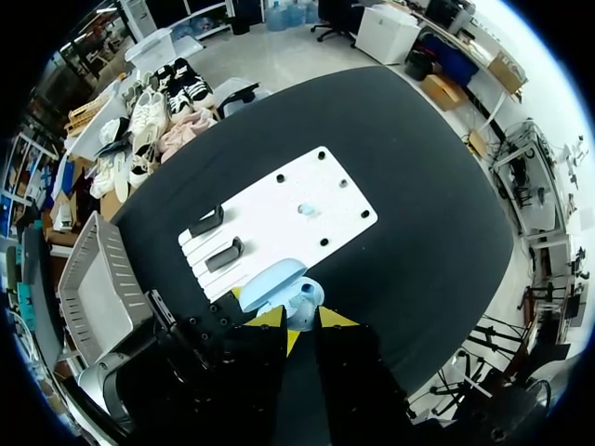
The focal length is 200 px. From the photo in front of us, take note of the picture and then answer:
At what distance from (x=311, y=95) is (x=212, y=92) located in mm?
539

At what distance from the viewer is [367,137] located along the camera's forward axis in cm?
33.3

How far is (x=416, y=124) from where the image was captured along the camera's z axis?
34.8cm

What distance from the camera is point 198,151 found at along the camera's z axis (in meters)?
0.32

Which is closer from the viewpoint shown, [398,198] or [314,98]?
[398,198]

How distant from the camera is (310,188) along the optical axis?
30.5 cm

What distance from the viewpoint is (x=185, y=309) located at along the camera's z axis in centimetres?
27.5

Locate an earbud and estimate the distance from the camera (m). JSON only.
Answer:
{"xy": [306, 294], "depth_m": 0.114}

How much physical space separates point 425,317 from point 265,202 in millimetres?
352

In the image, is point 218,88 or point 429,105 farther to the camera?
point 218,88

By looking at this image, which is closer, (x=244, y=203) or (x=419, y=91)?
(x=244, y=203)

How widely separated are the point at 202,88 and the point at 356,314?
0.91 m

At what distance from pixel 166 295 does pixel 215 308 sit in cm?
24.5

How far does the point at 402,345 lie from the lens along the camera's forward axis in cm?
27.9

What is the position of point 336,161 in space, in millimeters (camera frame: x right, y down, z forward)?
(59, -123, 314)

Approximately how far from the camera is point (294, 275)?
0.369 ft

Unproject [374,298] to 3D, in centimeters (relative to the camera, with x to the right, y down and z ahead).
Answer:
(11.7, 10.6, 29.0)

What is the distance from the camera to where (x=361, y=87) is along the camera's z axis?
1.177 ft
